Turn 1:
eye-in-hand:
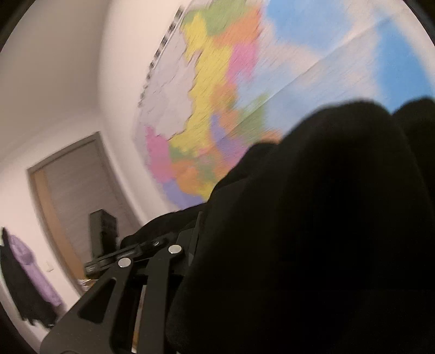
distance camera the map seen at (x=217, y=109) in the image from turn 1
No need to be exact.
28 cm
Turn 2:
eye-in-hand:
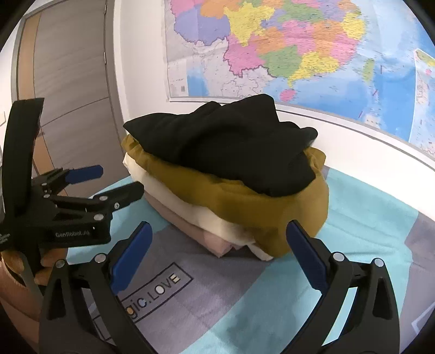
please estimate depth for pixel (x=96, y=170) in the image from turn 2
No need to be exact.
18 cm
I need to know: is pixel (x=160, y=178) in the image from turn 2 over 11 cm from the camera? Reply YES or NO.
YES
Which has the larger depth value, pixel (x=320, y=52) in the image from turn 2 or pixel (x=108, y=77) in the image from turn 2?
pixel (x=108, y=77) in the image from turn 2
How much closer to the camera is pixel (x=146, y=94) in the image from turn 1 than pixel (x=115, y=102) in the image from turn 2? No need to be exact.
61 cm
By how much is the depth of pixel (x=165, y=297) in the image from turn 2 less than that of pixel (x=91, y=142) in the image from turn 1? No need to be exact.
103 cm
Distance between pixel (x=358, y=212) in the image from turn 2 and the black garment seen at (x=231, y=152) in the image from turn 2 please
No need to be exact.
29 cm
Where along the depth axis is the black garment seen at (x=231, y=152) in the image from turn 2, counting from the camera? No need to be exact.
19 cm
